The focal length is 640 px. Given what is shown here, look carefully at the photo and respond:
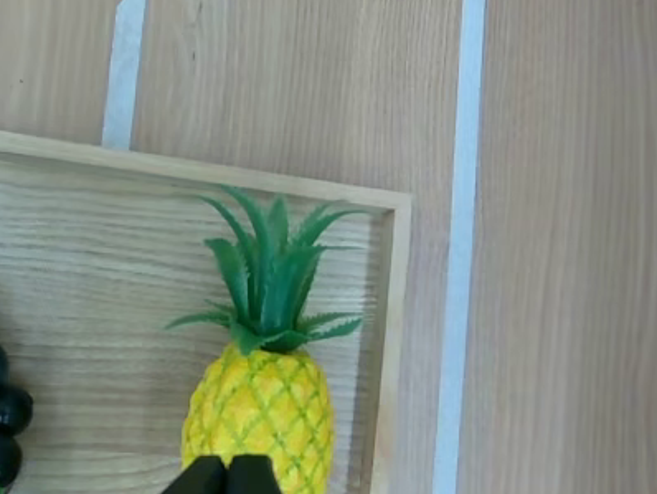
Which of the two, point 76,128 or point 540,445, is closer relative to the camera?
point 76,128

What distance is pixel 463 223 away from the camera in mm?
316

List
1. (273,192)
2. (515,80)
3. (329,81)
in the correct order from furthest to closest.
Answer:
(515,80) → (329,81) → (273,192)

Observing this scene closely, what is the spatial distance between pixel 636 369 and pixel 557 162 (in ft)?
0.371

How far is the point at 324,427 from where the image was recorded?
231 millimetres

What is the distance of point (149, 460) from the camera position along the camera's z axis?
0.259 metres

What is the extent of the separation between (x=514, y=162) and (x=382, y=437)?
15.1 cm

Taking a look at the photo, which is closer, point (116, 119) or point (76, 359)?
point (76, 359)

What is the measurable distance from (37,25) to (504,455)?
291 mm

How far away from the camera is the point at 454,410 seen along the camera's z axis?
0.303m

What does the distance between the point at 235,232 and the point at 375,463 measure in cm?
11.5

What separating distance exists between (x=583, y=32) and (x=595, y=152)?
0.063m

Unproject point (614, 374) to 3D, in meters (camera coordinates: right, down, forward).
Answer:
(0.145, 0.065, 0.325)

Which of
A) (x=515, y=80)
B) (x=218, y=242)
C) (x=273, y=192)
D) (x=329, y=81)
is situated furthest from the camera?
(x=515, y=80)

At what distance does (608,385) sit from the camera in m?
0.323

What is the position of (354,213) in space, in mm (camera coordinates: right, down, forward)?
(11, -14, 294)

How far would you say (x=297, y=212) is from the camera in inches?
11.25

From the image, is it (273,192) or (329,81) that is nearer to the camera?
(273,192)

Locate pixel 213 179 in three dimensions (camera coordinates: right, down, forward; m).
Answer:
(-0.048, -0.028, 0.267)

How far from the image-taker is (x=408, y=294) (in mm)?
304

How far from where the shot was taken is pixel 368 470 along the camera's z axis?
0.272 m

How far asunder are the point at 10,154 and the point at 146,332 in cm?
8.9

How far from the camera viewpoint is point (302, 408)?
22.4 cm
